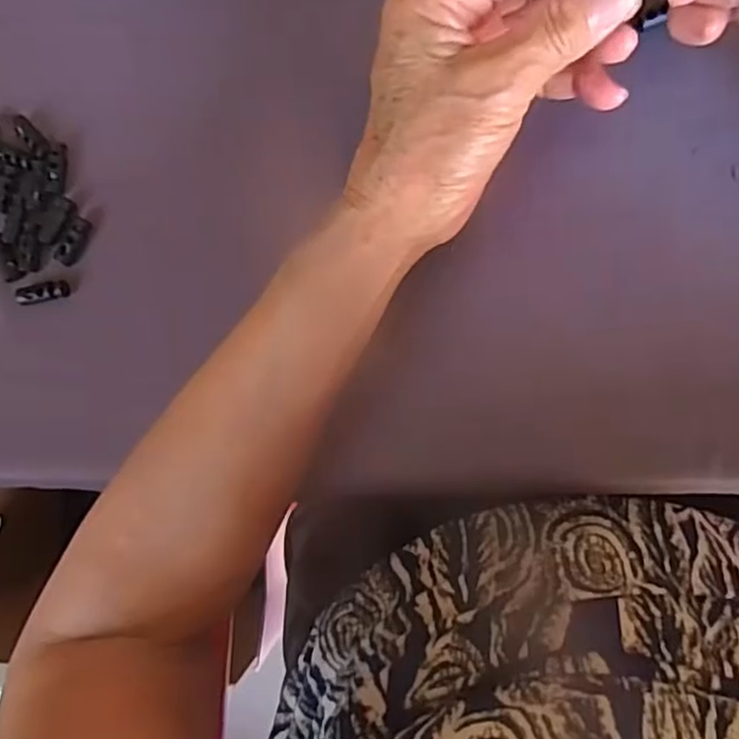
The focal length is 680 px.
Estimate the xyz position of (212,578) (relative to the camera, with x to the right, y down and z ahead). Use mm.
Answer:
(-66, 89, 292)

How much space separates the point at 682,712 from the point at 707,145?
9.00 inches

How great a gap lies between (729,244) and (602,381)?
8.0 cm

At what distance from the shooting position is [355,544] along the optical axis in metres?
0.402

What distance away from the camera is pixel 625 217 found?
0.969 ft

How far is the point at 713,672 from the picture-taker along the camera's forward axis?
26.6 cm

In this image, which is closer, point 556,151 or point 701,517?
point 556,151

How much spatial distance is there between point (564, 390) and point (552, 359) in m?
0.015

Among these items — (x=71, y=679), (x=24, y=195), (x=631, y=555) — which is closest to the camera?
(x=71, y=679)

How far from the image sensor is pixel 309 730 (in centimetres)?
35.8

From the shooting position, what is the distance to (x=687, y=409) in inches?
11.48

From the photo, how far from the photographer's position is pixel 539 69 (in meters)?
0.231

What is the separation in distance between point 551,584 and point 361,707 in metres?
0.103

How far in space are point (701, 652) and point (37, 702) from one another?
0.263 meters

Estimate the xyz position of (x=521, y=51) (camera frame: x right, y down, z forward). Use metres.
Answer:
(0.051, -0.107, 0.228)

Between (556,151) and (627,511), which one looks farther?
(627,511)

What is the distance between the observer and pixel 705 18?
0.241 meters

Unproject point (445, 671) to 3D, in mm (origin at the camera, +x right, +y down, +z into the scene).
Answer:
(34, 134, 302)

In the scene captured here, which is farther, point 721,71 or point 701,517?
point 701,517

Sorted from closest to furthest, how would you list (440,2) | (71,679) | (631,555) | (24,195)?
(440,2) < (71,679) < (631,555) < (24,195)

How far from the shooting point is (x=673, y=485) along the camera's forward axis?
0.294 m

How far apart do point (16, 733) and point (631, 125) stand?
34.8 cm

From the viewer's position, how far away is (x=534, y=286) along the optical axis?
303 mm
